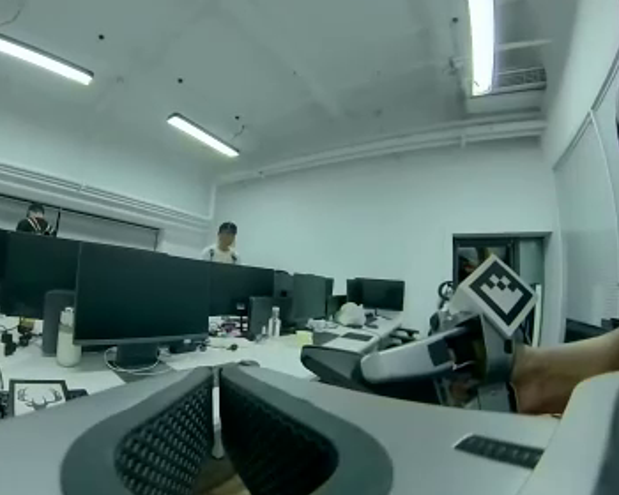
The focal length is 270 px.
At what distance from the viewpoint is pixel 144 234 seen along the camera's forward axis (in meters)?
3.829

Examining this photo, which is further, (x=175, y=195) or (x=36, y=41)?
(x=175, y=195)

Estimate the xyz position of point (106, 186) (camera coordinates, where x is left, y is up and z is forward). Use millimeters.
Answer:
(2703, 867, 2875)

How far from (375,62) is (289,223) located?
96.42 inches

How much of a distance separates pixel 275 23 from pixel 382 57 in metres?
1.233

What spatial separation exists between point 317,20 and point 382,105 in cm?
157.5

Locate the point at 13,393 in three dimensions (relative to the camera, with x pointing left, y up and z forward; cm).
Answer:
(62.6, -36.0, 31.2)

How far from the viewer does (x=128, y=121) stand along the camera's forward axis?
3.091 m

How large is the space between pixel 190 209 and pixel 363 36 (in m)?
3.532

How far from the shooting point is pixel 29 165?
189.1cm

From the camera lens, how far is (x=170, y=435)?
6.9 centimetres

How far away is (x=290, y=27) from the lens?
2.220 metres

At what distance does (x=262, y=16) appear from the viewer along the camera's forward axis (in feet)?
6.702

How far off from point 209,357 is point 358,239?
2.952 meters

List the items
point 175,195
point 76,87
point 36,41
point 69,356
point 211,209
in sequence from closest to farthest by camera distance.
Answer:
1. point 69,356
2. point 36,41
3. point 76,87
4. point 175,195
5. point 211,209

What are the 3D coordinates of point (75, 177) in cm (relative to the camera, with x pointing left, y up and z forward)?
(291.5, 93.2, 245.7)

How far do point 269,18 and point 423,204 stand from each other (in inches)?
107.57

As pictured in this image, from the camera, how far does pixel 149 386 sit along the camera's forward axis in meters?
0.077

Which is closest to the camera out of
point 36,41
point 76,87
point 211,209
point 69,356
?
point 69,356

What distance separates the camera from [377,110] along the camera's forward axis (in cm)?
360.6

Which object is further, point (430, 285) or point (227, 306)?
point (430, 285)

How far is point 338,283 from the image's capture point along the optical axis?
3741 millimetres

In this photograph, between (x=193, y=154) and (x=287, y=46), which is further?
(x=193, y=154)
